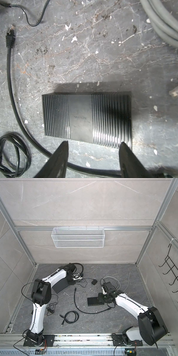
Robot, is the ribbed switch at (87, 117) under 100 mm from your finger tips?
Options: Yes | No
Yes
